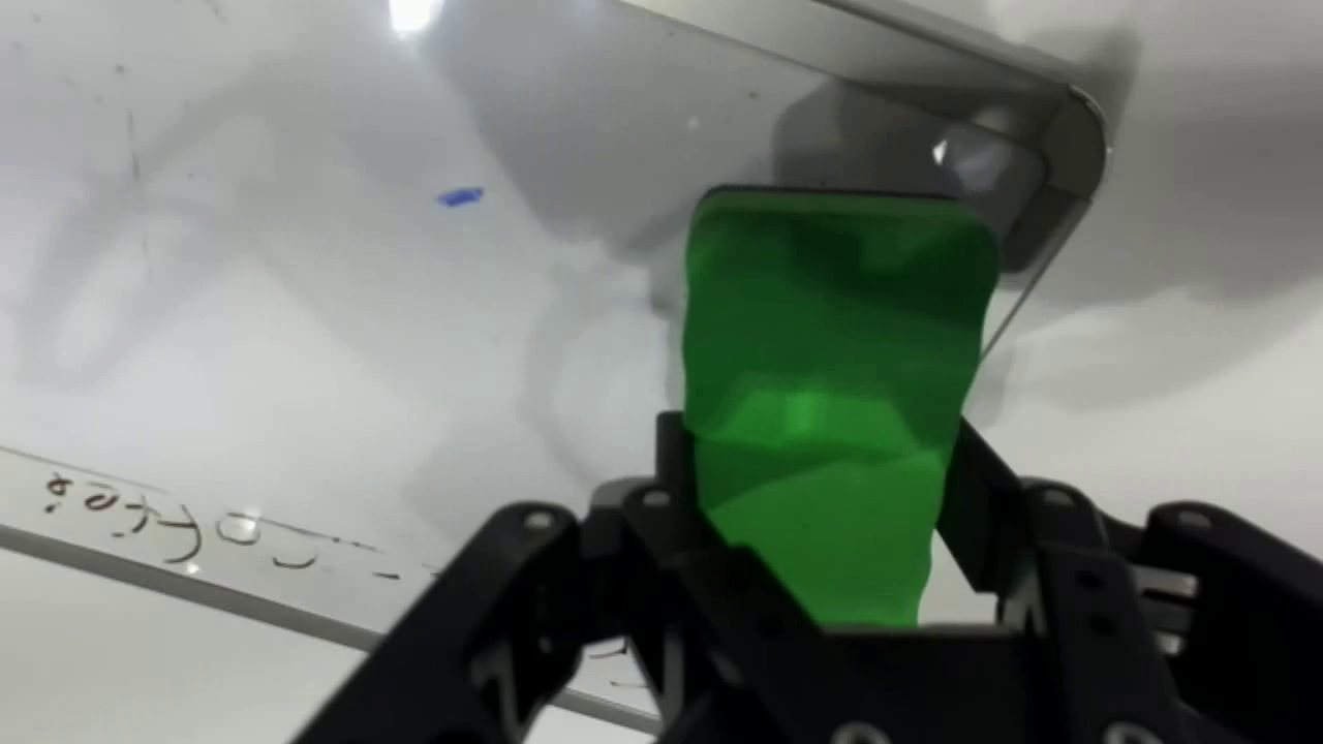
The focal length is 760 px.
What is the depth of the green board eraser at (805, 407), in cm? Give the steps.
True size ≈ 5.3 cm
Edge pixels: (686, 401), (959, 415)
Size in pixels = sqrt((959 - 686)^2 + (415 - 401)^2) = 273 px
Depth = focal length * true size / size in pixels = 760 * 5.3 / 273 = 14.8 cm
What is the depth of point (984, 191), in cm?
18.1
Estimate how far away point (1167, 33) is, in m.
0.162
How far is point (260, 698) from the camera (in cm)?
35.2
